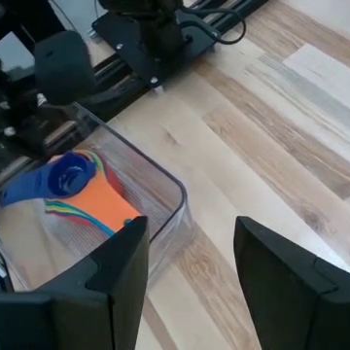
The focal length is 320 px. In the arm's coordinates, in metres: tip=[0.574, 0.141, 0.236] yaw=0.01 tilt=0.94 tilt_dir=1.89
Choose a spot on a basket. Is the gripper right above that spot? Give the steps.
Basket: at (174, 194)
Spot straight below the gripper: (267, 309)
Gap right in the image ≈ -0.088 m
Gap up in the image ≈ 0.133 m
Image right, in the arm's axes = (cos(yaw), sin(yaw)) = (cos(0.01), sin(0.01)) = (1.000, 0.010)
Image up, in the arm's axes = (-sin(yaw), cos(yaw)) = (-0.010, 1.000)
Move = gap right · image right + gap up · image up = -0.088 · (1.000, 0.010) + 0.133 · (-0.010, 1.000) = (-0.089, 0.132) m
Goal = tip + move = (0.574, 0.141) + (-0.089, 0.132) = (0.485, 0.273) m
Length of the move = √((-0.089)² + 0.132²) = 0.159 m
Lined up (within 0.02 m)? 0.159 ≥ 0.02, so no
